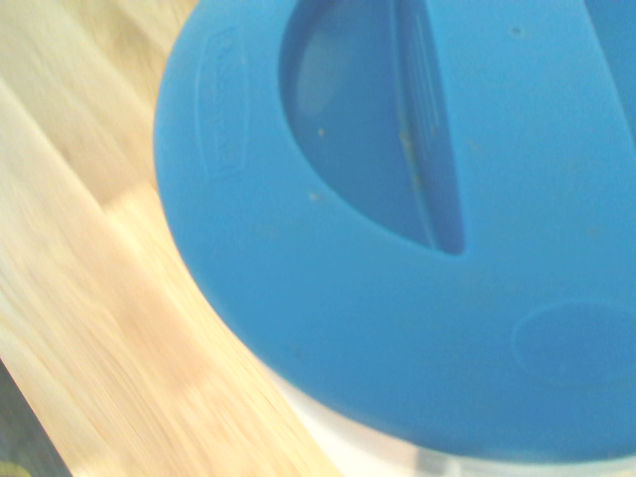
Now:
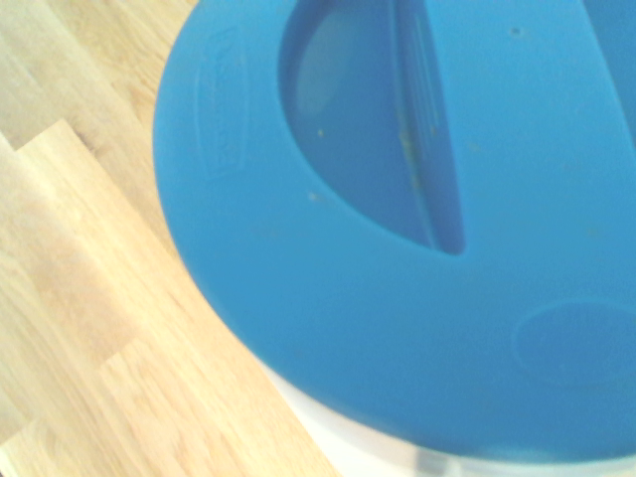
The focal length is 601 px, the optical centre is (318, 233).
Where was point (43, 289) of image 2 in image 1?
[129, 331]
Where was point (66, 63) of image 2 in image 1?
[149, 129]
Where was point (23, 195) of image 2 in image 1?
[111, 246]
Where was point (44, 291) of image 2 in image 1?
[129, 332]
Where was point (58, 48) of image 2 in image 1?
[142, 116]
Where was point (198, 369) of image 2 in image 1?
[271, 404]
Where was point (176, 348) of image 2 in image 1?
[250, 384]
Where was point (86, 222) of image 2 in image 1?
[168, 269]
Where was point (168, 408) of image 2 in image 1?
[244, 441]
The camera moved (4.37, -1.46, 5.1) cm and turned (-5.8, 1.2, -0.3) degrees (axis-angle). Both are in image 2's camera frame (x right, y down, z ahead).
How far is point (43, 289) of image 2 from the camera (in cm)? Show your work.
Match in image 1: (129, 331)
Lens distortion: small
Corrected for the turn = (129, 331) rotated by (5.8, -1.2, 0.3) degrees = (117, 269)
Disparity in x = 117 - 43 = 74 px
Pixels from centre = 117 - 318 = -201 px
Depth = (focal length * move right - pixels from centre * move ahead) / disparity = (601 * 4.37 - (-201) * 5.1) / 74 = (2626.37 - (-1025.1)) / 74 = 3651.47 / 74 = 49.3 cm
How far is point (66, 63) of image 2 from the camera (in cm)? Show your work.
Match in image 1: (149, 129)
Lens distortion: small
Corrected for the turn = (149, 129) rotated by (5.8, -1.2, 0.3) degrees = (132, 63)
Disparity in x = 132 - 66 = 66 px
Pixels from centre = 132 - 318 = -186 px
Depth = (focal length * move right - pixels from centre * move ahead) / disparity = (601 * 4.37 - (-186) * 5.1) / 66 = (2626.37 - (-948.6)) / 66 = 3574.97 / 66 = 54.2 cm
